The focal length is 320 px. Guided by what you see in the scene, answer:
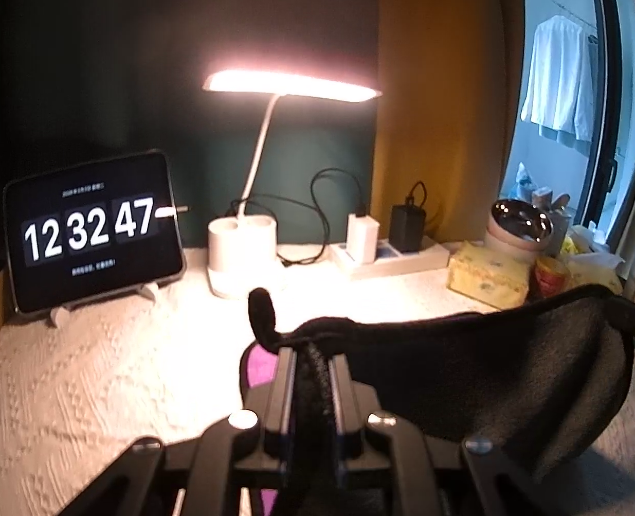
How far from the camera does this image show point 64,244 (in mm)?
305

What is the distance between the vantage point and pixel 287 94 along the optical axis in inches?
14.94

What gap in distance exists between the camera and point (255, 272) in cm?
41.5

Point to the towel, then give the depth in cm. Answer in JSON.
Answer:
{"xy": [491, 376], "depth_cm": 14.7}

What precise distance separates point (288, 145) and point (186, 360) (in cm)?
30.3

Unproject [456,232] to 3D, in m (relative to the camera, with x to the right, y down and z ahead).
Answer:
(0.256, -0.050, 0.540)

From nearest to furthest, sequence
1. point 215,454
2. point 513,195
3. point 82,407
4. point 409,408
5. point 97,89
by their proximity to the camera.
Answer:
point 215,454 → point 409,408 → point 82,407 → point 97,89 → point 513,195

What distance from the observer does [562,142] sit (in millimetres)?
1458

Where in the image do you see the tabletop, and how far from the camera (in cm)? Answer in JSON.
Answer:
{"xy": [70, 392], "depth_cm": 21.0}

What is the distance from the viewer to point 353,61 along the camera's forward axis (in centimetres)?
38.1

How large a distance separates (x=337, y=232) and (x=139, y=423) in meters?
0.389

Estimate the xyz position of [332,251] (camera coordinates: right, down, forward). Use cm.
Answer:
(2.3, -1.0, 47.7)

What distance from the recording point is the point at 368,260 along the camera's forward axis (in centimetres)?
43.7

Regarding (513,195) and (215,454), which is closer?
(215,454)

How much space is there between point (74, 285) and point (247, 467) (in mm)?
382

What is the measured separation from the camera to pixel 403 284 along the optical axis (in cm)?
43.9

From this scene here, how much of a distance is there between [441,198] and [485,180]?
93 millimetres

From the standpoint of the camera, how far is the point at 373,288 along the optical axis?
0.424 m

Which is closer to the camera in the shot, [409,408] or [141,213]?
[409,408]
